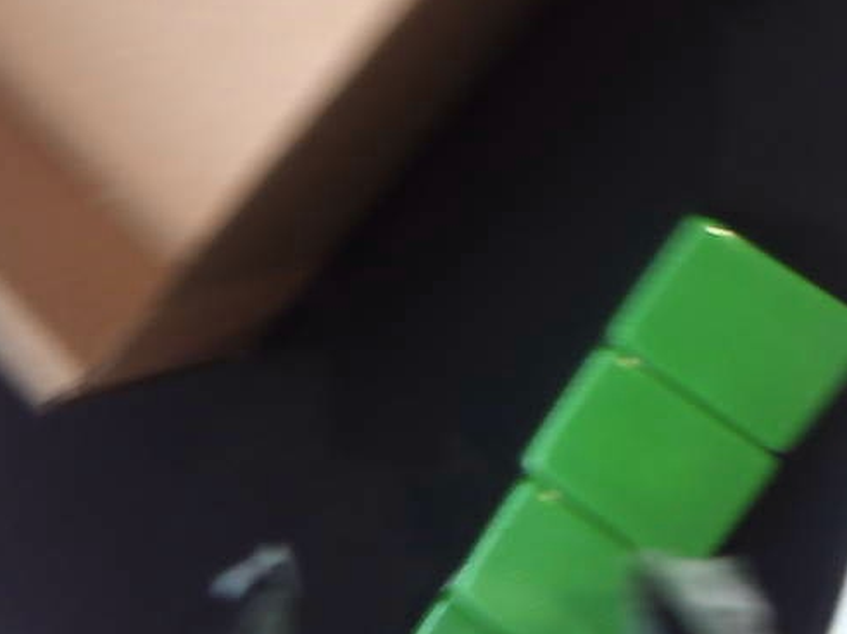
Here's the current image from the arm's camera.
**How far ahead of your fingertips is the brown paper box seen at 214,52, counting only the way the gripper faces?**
Around 0.15 metres forward.

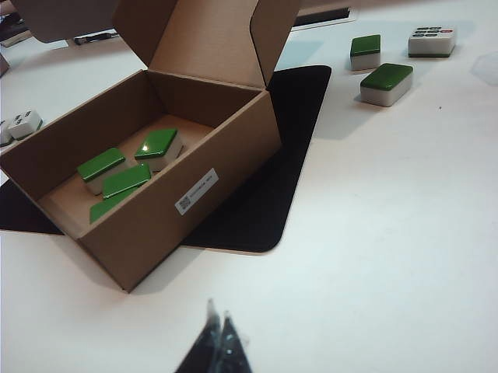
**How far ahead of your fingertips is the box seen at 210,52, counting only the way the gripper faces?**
Around 0.33 metres forward.

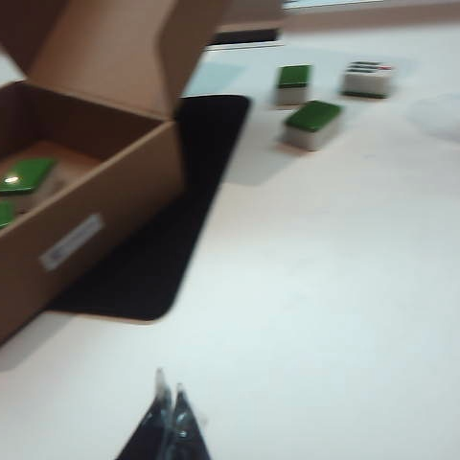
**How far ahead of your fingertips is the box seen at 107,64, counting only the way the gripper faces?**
Around 0.32 metres forward.

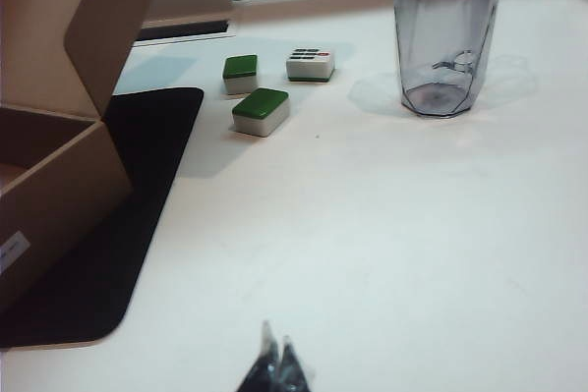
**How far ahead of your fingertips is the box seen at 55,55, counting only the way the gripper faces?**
Around 0.27 metres forward.

